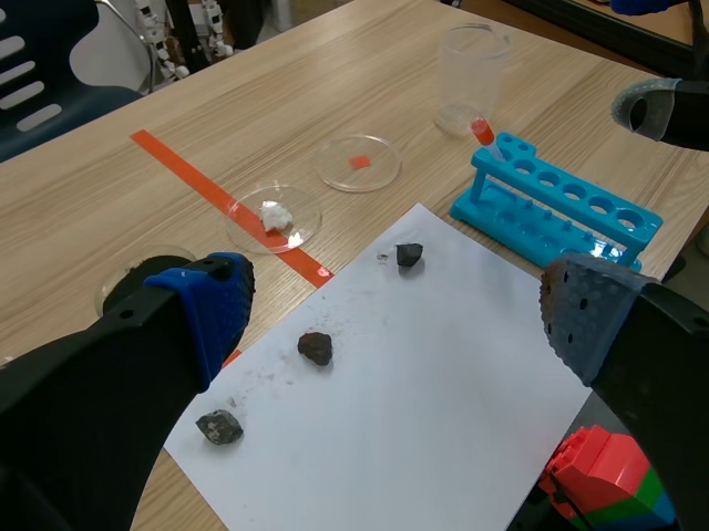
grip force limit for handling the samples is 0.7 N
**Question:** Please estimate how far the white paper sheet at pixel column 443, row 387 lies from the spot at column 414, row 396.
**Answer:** Looks like 0.022 metres.

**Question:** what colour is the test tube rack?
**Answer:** the test tube rack is bright blue.

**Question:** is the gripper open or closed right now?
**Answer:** the gripper is open.

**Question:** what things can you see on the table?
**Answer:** paper, dark rocks, clear dishes, a tube rack, a clear cup, tape

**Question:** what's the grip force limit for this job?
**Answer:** the grip force limit is 0.7 N.

